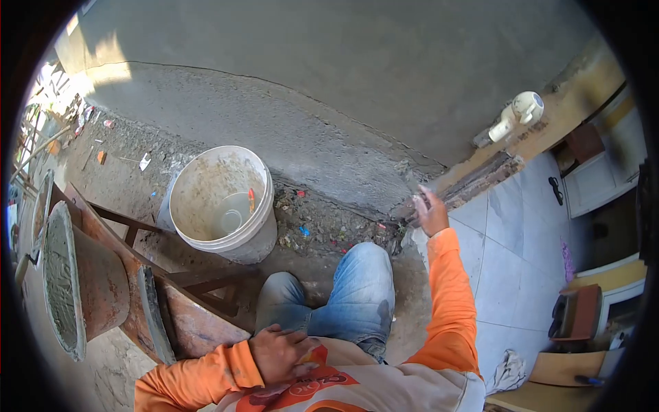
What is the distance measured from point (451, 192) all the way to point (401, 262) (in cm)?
33.1

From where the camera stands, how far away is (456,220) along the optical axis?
82.7 centimetres

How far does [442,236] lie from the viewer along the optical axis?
382 mm

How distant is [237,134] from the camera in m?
0.655

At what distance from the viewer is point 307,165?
27.44 inches

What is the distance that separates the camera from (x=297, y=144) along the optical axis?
59.6cm

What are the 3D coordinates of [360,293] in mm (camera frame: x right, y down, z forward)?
(67, 199, 487)

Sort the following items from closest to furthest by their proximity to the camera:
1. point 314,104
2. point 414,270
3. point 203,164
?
point 314,104 → point 203,164 → point 414,270

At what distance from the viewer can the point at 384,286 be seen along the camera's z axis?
49.6cm

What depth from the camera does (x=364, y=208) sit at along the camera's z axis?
84.4cm

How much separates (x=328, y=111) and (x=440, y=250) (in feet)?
1.251

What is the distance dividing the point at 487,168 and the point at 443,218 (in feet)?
0.539

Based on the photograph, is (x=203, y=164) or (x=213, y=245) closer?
(x=213, y=245)

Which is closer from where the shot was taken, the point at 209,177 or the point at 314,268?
the point at 209,177

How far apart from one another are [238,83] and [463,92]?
49.2 cm

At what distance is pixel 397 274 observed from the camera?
714 millimetres

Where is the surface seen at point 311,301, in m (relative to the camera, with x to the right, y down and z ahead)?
(-0.078, 0.335, 0.735)

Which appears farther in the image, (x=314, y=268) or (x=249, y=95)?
(x=314, y=268)

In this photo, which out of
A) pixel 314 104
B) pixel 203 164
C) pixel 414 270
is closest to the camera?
pixel 314 104

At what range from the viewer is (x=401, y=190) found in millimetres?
626

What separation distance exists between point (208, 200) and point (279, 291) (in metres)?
0.419

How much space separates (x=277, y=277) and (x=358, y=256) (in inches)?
11.46

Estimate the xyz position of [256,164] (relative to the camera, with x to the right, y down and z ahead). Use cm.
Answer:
(-22.9, -14.2, 59.2)
